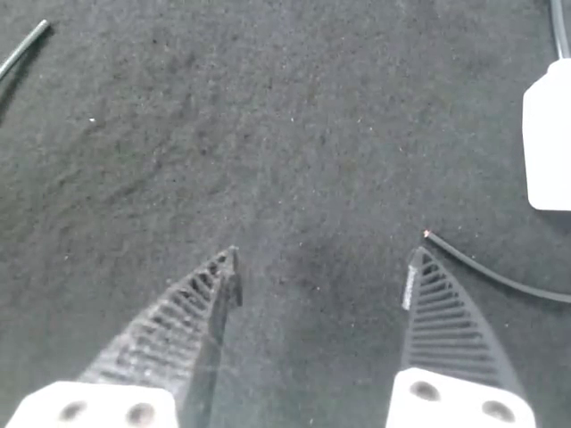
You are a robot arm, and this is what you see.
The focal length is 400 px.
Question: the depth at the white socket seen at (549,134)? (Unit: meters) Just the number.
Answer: 0.146

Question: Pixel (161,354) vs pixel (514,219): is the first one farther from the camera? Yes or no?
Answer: No

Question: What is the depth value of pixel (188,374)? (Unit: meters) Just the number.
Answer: 0.082

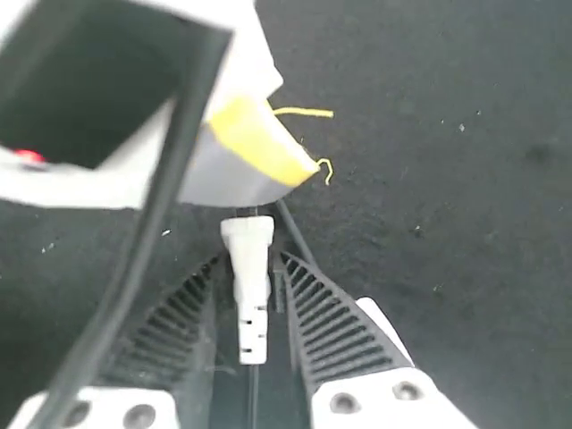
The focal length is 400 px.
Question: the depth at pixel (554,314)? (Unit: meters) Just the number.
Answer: 0.216

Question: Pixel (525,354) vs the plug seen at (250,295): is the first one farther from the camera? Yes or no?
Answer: Yes

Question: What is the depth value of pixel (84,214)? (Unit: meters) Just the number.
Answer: 0.176

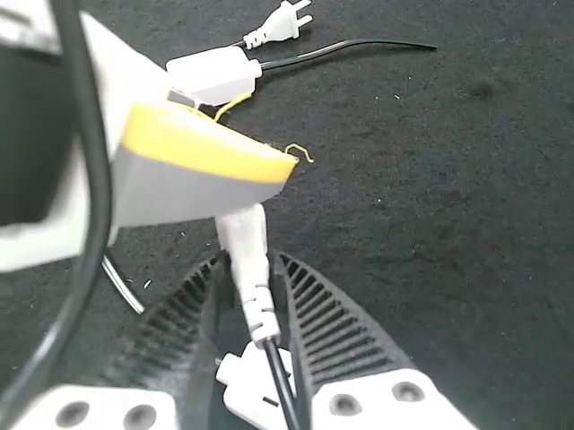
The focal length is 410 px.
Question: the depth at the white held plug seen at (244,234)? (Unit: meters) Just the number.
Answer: 0.123

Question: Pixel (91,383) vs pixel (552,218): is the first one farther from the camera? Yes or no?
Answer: No

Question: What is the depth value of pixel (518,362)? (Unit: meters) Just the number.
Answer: 0.181

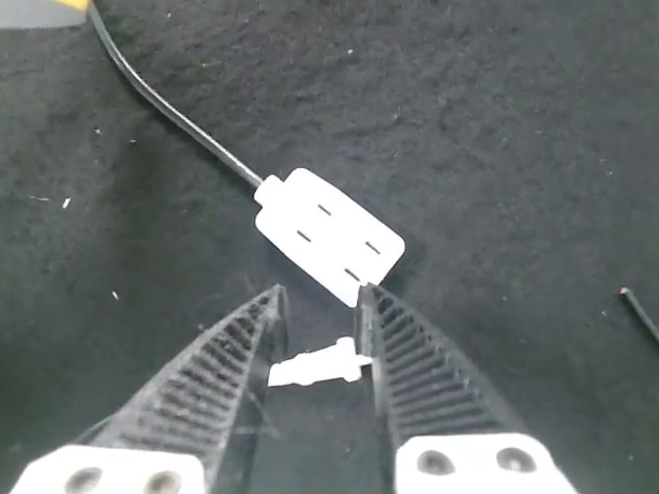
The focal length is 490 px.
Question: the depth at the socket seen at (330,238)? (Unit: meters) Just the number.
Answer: 0.170

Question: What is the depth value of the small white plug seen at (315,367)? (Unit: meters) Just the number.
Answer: 0.180

